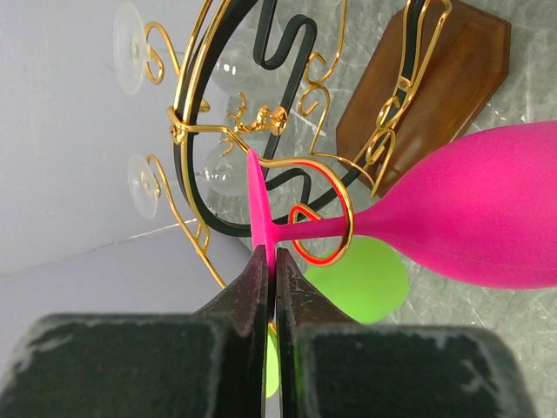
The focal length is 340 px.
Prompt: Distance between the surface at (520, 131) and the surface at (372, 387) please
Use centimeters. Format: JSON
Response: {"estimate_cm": 16.2}

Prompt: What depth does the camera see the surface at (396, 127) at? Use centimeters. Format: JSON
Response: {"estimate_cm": 39.3}

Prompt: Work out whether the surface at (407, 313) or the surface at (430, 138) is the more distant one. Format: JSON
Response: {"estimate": "surface at (407, 313)"}

